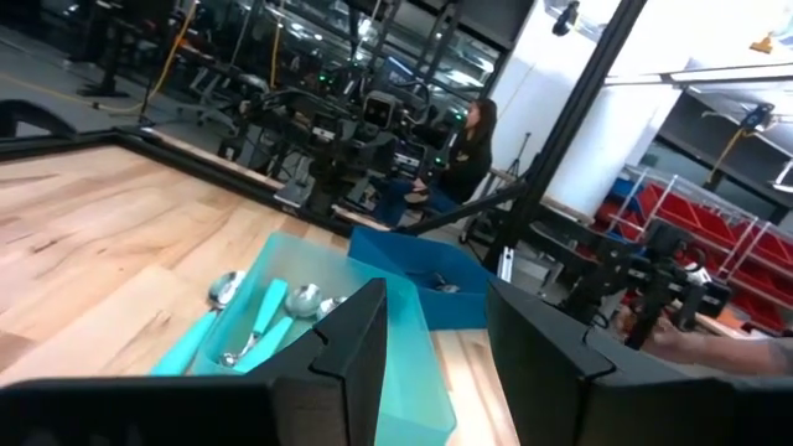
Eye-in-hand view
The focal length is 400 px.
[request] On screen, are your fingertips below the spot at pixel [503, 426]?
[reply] No.
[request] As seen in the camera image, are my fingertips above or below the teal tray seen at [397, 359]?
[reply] Above.
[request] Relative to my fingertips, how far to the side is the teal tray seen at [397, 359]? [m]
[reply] Left by 0.015 m.
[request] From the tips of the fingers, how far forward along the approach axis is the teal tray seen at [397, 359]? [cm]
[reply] Approx. 27.1 cm.
